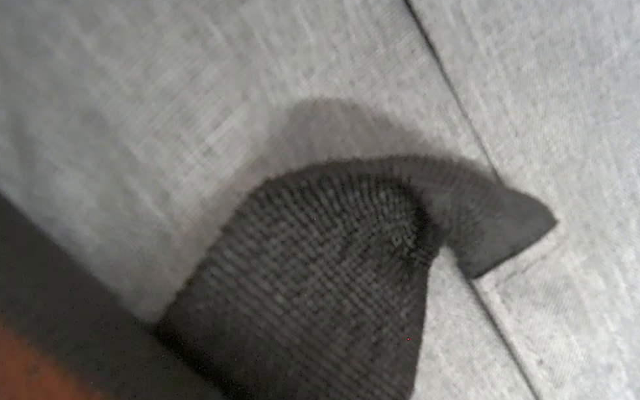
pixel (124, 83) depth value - 75 mm
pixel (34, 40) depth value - 74 mm
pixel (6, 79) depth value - 75 mm
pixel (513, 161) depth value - 90 mm
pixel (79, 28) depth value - 74 mm
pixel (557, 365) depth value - 92 mm
